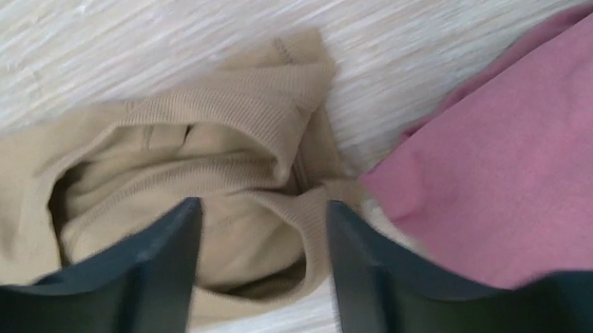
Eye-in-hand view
Would the part of the red cloth at (x=494, y=181) survive a crop that discards the right half of the image? -> no
When adding a border on one side to centre the red cloth at (x=494, y=181), which side gets the border, right or left? -> right
